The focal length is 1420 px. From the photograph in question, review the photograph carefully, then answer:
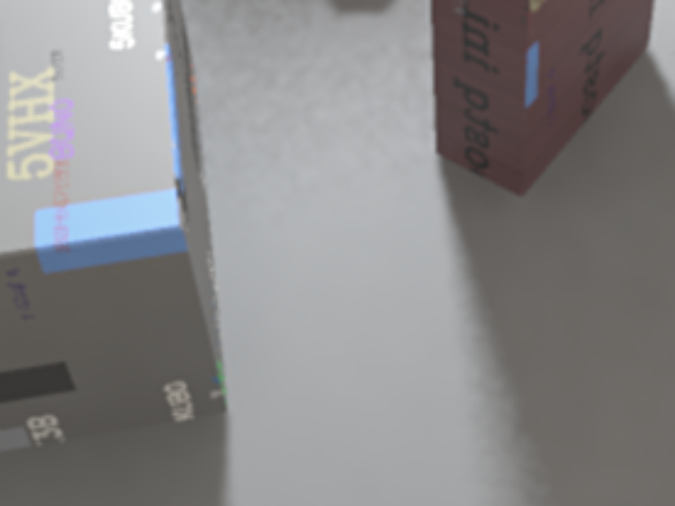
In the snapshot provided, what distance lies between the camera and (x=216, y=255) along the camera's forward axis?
0.395m

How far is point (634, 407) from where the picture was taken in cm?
35.5

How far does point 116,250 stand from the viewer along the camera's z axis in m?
0.308

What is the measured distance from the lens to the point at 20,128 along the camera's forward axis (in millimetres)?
326

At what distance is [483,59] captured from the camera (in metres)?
0.366

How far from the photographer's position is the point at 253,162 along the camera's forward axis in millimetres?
414
